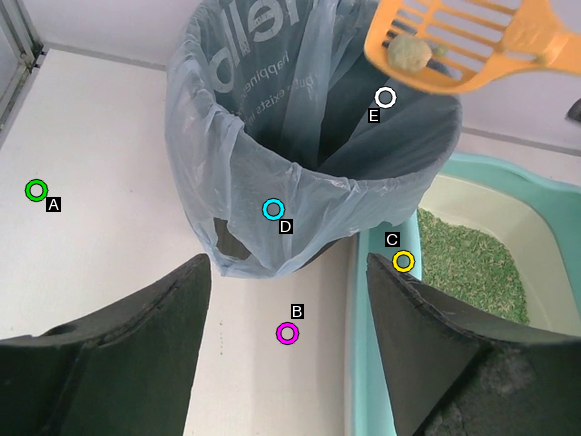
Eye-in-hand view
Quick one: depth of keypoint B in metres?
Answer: roughly 0.452 m
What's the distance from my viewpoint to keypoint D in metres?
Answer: roughly 0.264 m
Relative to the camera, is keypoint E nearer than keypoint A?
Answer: yes
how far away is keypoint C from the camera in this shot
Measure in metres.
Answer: roughly 0.360 m
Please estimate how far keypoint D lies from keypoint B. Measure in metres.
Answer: roughly 0.243 m
